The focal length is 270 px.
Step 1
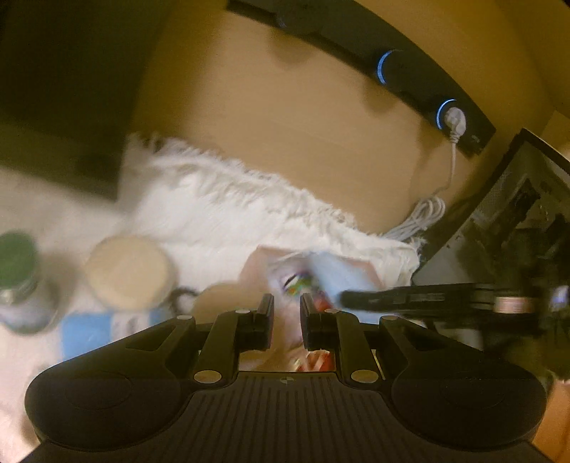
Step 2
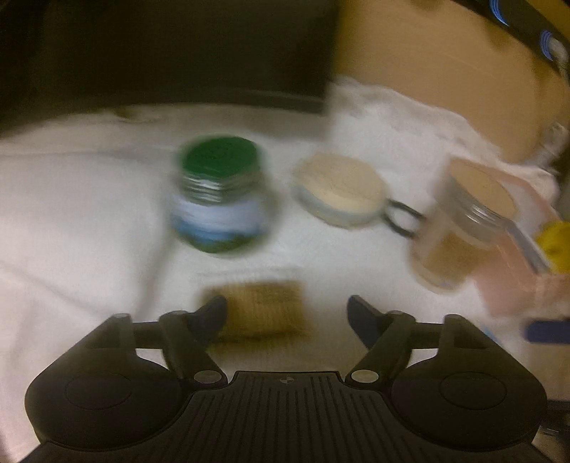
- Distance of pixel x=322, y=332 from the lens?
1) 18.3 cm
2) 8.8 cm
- 1)
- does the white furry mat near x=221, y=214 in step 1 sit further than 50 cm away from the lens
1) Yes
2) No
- 2)
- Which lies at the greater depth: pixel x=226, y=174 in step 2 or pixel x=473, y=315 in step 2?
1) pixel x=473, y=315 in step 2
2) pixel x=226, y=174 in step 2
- 1)
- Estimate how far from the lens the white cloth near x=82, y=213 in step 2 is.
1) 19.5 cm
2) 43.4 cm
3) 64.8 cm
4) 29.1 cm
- 1)
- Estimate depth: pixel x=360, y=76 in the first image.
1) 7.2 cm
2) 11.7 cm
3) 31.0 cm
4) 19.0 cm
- 3)
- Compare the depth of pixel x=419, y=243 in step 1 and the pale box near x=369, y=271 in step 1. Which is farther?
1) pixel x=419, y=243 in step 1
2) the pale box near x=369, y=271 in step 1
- 1)
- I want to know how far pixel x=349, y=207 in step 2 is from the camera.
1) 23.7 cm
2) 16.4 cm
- 1)
